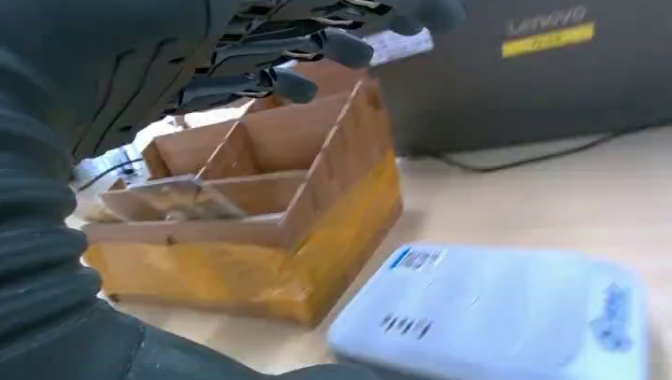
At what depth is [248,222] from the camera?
0.784 feet

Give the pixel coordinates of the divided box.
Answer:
(272, 208)

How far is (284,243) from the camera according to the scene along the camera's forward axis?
0.234 metres

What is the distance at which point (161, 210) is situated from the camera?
0.918 ft

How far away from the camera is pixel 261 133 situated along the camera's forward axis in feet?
1.047

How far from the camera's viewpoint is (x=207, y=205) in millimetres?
248

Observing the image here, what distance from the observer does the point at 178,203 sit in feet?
0.852
